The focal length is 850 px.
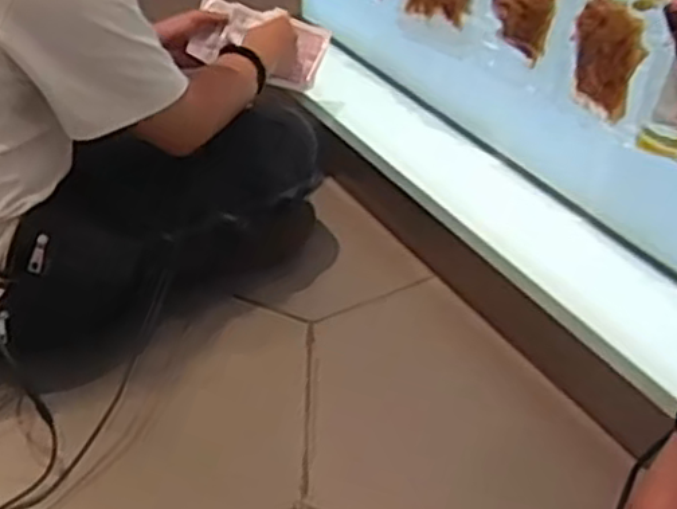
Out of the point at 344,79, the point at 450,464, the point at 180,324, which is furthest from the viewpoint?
the point at 344,79

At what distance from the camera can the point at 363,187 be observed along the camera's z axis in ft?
4.38

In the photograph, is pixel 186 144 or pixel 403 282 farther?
pixel 403 282

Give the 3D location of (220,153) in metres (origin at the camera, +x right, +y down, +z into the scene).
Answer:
(-0.152, -0.129, 1.097)

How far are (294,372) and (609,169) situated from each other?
46.1 cm

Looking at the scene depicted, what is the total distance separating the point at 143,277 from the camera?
102.9 cm

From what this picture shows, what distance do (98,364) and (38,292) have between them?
0.376 feet

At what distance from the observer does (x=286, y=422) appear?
3.204ft

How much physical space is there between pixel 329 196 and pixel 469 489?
2.047 feet

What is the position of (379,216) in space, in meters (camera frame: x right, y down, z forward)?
(0.060, -0.055, 1.293)

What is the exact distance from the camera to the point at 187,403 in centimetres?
97.1

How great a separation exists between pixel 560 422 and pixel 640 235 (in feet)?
0.89

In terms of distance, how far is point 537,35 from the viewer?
3.692ft

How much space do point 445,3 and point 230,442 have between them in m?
0.71

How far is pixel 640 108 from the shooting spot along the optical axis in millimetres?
955

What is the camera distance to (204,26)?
4.416 ft

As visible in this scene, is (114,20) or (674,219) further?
(674,219)

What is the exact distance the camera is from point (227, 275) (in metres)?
1.13

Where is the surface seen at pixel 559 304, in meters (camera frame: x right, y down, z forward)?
(0.270, 0.062, 1.078)

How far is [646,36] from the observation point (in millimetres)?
946

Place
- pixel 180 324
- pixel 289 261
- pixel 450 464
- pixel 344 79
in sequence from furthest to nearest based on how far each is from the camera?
pixel 344 79
pixel 289 261
pixel 180 324
pixel 450 464

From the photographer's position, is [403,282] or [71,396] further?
[403,282]

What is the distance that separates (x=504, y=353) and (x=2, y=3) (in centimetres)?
70.1
